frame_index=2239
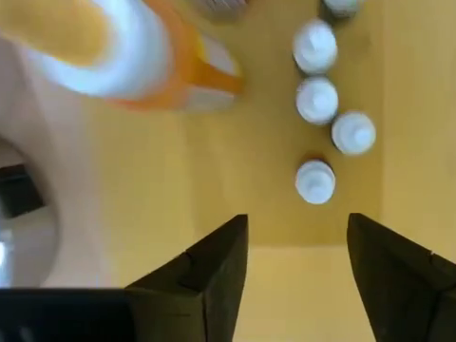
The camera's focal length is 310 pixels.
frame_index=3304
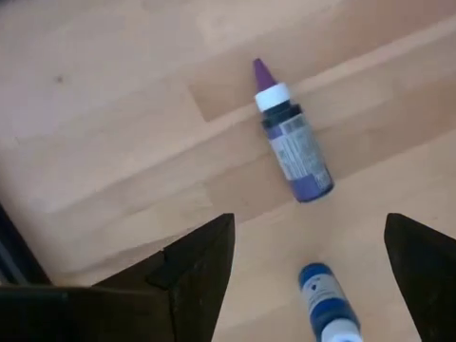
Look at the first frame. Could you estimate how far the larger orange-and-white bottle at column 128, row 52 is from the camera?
0.071 metres, roughly.
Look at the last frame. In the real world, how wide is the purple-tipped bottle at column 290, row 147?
The purple-tipped bottle at column 290, row 147: about 0.034 metres.
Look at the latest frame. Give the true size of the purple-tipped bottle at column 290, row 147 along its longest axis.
I'd say 0.129 metres.
